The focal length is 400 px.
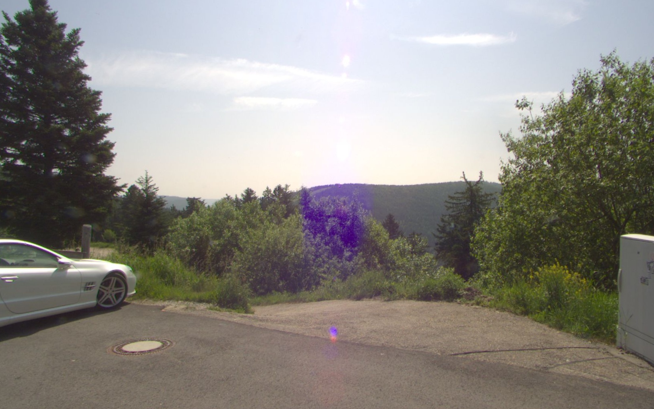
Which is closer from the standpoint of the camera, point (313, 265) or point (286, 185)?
point (313, 265)

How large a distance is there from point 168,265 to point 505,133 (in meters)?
10.7

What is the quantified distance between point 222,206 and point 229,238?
10.4 feet

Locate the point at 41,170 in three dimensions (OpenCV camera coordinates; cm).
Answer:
(-1162, -131, 1637)

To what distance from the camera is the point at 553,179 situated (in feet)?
29.8

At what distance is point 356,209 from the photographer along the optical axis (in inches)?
730

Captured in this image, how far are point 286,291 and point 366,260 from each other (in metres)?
4.59

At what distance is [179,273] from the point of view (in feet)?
31.4

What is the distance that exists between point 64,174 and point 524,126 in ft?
69.7

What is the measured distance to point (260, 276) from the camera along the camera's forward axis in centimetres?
1675

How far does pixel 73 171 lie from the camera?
670 inches

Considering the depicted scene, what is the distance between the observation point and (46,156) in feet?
61.2

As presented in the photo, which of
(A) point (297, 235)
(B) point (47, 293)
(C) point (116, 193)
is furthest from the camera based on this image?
(C) point (116, 193)

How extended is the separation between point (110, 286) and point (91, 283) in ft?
1.55

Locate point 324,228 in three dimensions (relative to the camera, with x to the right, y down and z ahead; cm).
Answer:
(-8, 106, 1819)

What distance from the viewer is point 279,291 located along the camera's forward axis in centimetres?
1435

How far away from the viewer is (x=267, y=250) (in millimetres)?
14970

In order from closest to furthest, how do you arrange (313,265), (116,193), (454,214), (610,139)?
(610,139), (313,265), (116,193), (454,214)

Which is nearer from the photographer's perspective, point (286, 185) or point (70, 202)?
point (70, 202)

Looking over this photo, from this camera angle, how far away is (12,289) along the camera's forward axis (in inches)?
211

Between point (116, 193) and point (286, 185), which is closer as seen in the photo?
point (116, 193)

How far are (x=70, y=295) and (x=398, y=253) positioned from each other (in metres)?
15.5

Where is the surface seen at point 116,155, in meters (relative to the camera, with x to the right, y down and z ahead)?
(-10.26, -2.30, 19.63)
